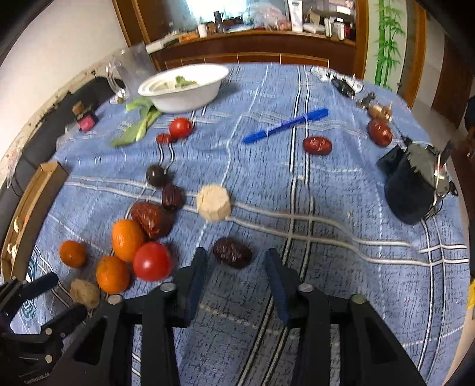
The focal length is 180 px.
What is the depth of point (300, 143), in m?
0.184
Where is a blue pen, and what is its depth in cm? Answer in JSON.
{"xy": [285, 125], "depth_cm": 19.8}
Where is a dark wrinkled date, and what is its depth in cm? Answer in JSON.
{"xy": [232, 252], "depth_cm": 11.7}
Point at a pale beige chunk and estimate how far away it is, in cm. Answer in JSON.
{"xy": [213, 202], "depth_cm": 14.1}
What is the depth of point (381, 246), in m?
0.107
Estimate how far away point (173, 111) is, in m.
0.249
